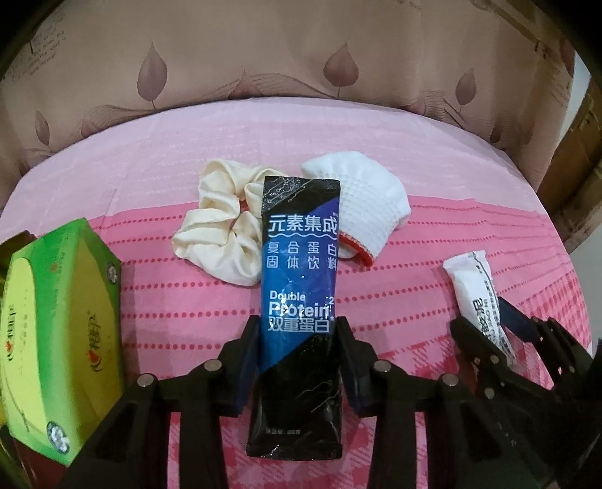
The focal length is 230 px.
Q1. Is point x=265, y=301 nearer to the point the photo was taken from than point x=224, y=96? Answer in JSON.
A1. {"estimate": true}

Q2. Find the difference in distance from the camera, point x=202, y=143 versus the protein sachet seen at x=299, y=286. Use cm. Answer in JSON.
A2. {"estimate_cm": 10.2}

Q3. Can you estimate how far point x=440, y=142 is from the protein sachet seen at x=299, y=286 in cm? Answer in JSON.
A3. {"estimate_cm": 34.0}

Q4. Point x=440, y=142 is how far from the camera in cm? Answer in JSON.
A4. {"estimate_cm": 27.6}

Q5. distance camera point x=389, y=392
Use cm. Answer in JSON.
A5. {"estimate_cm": 6.1}

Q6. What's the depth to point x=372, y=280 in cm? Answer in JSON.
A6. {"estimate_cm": 15.1}

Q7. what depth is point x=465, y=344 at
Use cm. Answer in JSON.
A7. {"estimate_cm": 11.9}

